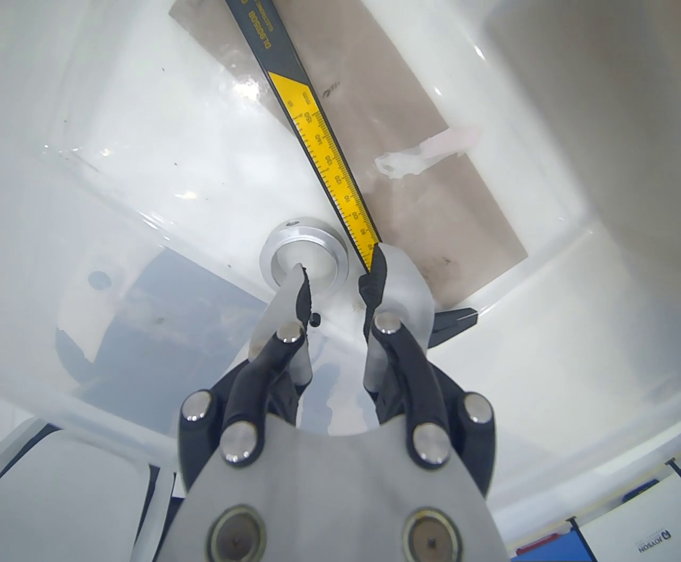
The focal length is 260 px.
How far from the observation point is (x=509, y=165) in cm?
13.0

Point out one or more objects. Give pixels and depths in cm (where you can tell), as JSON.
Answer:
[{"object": "caliper", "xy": [324, 143], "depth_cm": 11.4}, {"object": "ring", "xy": [268, 256]}, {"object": "bin", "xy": [133, 133], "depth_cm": 11.6}]

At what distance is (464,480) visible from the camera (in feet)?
0.171

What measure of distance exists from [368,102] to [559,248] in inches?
5.83

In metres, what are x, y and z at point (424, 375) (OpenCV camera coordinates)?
(0.023, 0.030, 0.071)

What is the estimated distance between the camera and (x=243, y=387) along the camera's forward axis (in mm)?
69

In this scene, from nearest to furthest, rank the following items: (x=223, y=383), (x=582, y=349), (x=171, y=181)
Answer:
(x=223, y=383)
(x=171, y=181)
(x=582, y=349)

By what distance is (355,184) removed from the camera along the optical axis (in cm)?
12.5

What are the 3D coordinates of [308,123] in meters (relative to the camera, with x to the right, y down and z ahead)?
(-0.014, -0.064, 0.110)

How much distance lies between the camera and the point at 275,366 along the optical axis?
0.248 ft

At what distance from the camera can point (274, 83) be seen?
0.336 feet

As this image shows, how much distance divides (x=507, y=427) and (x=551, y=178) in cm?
26.1

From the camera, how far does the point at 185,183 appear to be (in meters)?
0.128

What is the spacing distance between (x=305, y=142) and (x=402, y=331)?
3.57 inches

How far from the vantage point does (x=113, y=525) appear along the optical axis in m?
0.257

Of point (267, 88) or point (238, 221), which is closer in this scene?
point (267, 88)

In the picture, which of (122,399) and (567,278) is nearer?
(122,399)
